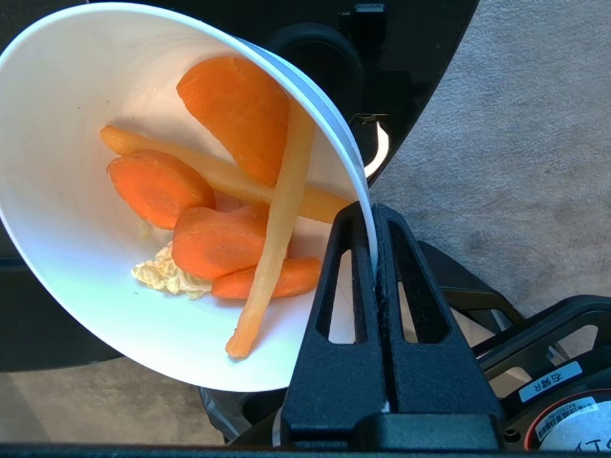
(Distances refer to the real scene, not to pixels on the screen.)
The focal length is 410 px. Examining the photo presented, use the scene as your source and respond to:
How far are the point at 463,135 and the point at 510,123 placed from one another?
77 millimetres

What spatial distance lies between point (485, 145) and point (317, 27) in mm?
531

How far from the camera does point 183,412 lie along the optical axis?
41.96 inches

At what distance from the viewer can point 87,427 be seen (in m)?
1.133

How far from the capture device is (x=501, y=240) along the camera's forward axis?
75.6cm

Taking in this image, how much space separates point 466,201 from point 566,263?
247 mm

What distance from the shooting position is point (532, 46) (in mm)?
587

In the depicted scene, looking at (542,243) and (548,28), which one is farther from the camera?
(542,243)

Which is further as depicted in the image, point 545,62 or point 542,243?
point 542,243

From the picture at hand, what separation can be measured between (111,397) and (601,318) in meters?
1.125

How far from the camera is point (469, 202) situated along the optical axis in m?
0.730

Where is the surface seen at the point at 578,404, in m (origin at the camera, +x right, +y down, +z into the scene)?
(0.173, 0.111, 0.243)

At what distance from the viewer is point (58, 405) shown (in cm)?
110.4

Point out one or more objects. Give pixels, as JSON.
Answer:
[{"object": "dish", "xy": [86, 191]}, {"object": "scraps", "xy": [226, 191]}]

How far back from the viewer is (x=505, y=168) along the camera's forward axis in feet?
2.266

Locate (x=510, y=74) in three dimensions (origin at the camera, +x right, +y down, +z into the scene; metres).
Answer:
(0.320, -0.240, 0.610)

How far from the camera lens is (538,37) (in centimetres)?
58.0

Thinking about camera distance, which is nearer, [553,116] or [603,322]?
[603,322]
